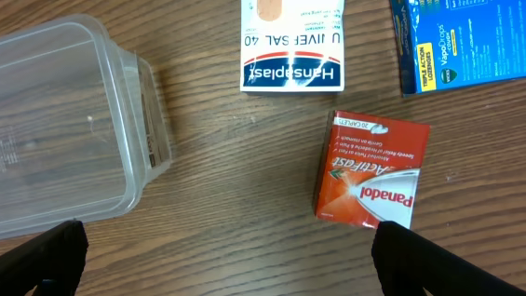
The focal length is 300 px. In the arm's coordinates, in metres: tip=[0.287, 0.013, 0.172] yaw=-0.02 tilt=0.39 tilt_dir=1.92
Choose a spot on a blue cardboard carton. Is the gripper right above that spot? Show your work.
Blue cardboard carton: pixel (456, 21)
Going straight down, the gripper lands at: (255, 153)
Offset right in the picture: about 0.145 m
Offset up in the picture: about 0.105 m
Picture right, in the arm's axes = (cos(yaw), sin(yaw)) = (cos(-0.02), sin(-0.02)) = (1.000, -0.020)
Picture up, in the arm's axes = (-sin(yaw), cos(yaw)) = (0.020, 1.000)
Move = offset right * picture right + offset up * picture up = 0.145 * (1.000, -0.020) + 0.105 * (0.020, 1.000) = (0.147, 0.102) m
Target = tip + move = (0.287, 0.013) + (0.147, 0.102) = (0.434, 0.115) m
Distance to move = sqrt(0.147^2 + 0.102^2) = 0.179 m
Lined up (within 0.02 m)? 0.179 >= 0.02, so no
